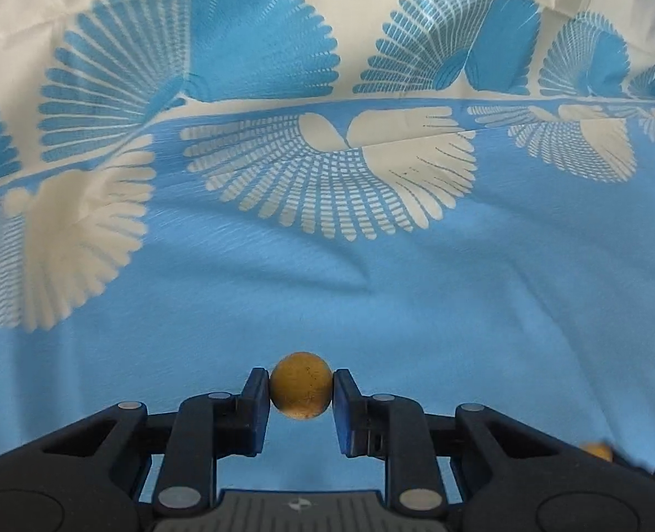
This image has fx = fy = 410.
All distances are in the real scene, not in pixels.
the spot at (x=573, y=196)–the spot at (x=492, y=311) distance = 0.18 m.
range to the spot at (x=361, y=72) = 0.32 m.
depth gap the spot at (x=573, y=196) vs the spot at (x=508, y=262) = 0.06 m.
